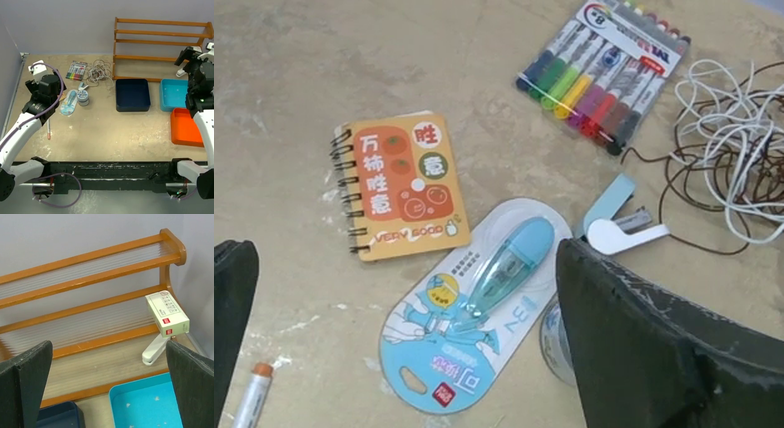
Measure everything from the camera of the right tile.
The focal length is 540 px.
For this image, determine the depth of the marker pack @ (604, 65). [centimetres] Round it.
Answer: Around 45 cm.
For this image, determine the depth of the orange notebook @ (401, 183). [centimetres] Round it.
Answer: Around 39 cm.
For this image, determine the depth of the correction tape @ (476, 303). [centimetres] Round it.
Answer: Around 36 cm.
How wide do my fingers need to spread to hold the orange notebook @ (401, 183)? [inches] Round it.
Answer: Around 3 in.
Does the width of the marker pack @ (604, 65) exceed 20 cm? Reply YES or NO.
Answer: NO.
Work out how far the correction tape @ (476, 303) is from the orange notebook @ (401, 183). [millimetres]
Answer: Around 99 mm.
